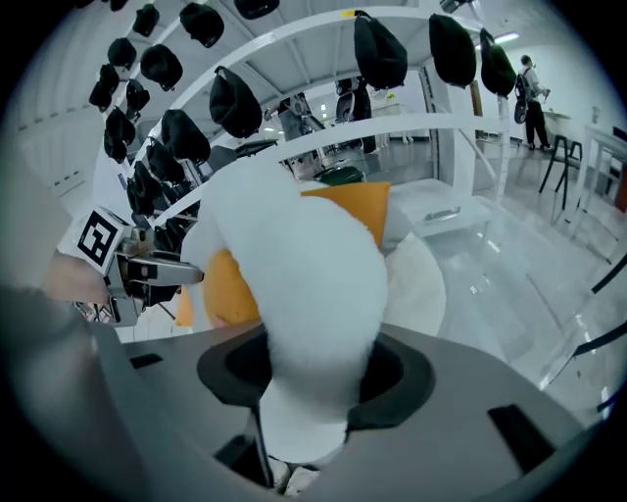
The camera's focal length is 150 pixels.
Taking depth into account, the surface at (407, 264) and the surface at (443, 183) are 98.4 centimeters apart.
Between the surface at (392, 315) and the surface at (421, 226), the distance is 44.6 centimeters.
The actual distance between the surface at (378, 203) and the surface at (379, 204) is close to 0.3 centimeters.
From the lens, the surface at (443, 183) is about 80.9 centimeters away.
When the surface at (378, 203) and the surface at (315, 178) are compared by distance to the camera, the closer is the surface at (378, 203).
Along the optical axis, the surface at (421, 226) is offset behind the surface at (392, 315) by 26.2 centimeters.
From where the picture was taken, the surface at (379, 204) is about 33.7 centimeters away.
